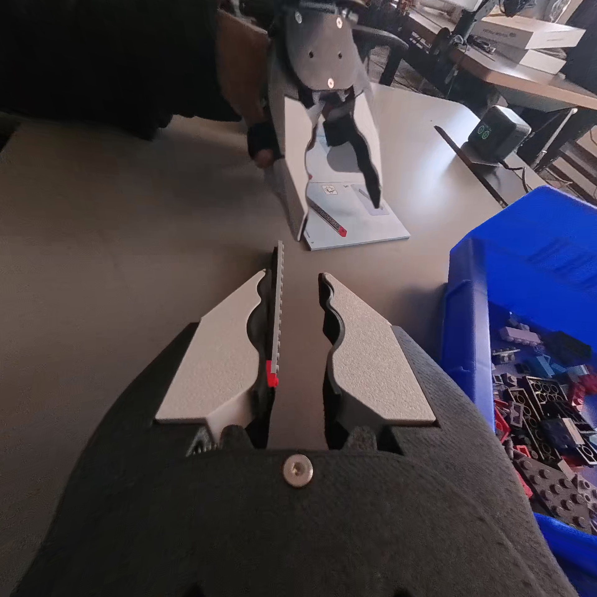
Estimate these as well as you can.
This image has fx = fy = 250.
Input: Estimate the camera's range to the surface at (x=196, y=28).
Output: 20.6 cm.
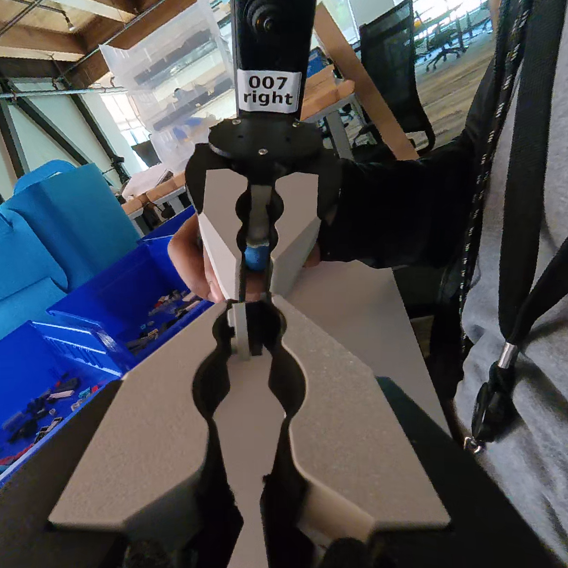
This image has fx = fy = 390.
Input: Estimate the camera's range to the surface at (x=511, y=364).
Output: 19.4 cm.
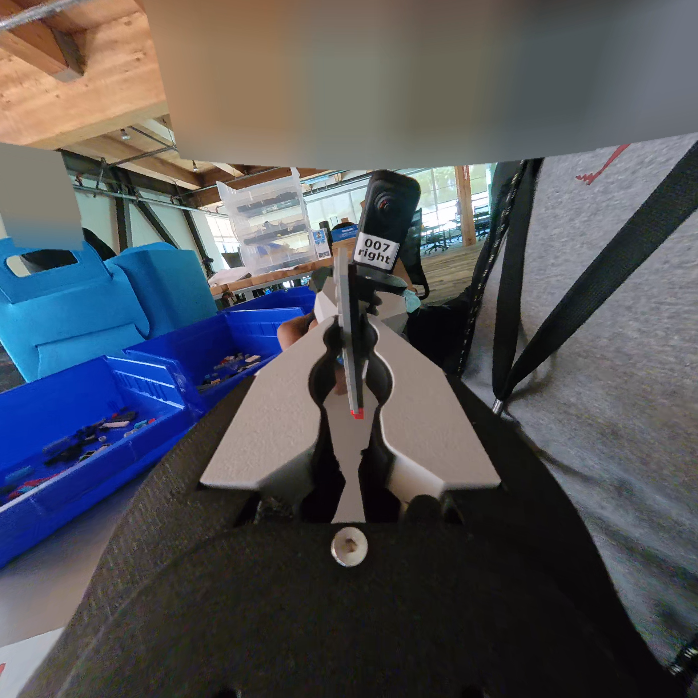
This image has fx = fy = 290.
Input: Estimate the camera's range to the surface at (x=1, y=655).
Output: 18.3 cm.
